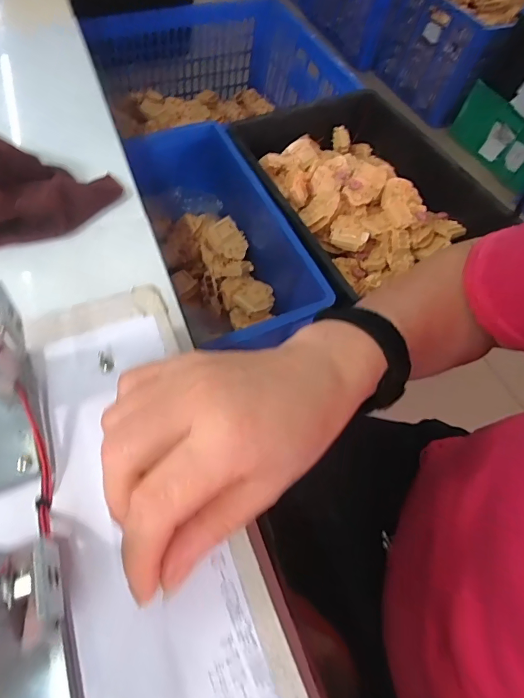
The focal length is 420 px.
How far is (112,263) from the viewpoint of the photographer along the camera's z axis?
0.35 m

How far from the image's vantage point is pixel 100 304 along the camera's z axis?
0.25 m

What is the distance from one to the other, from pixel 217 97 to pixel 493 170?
3.474ft

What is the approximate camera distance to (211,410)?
18.7cm

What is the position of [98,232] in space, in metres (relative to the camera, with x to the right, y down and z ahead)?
(-0.150, -0.108, 0.357)

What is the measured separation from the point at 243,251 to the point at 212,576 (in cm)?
77.7

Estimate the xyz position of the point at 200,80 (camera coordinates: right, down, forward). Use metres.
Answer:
(-0.225, -0.999, 1.404)

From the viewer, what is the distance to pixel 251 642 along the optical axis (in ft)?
0.66

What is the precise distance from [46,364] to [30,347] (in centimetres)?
1.6

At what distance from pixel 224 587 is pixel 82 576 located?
6.2 cm

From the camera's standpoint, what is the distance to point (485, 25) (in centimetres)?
141.6

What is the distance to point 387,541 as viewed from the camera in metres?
0.44

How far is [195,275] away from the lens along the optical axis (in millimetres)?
925

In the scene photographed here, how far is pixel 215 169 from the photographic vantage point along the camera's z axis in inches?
36.81

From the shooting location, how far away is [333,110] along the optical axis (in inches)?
38.66

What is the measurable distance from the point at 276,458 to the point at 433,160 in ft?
3.16

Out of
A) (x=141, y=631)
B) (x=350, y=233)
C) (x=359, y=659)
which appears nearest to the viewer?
(x=141, y=631)

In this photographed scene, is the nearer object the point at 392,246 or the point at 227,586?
the point at 227,586

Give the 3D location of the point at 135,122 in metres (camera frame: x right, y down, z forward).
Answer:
(-0.434, -0.778, 1.293)

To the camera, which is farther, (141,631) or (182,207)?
(182,207)

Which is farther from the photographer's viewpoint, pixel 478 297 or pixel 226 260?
pixel 226 260

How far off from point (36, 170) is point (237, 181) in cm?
62.5

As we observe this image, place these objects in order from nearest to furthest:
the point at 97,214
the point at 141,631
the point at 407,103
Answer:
the point at 141,631 → the point at 97,214 → the point at 407,103
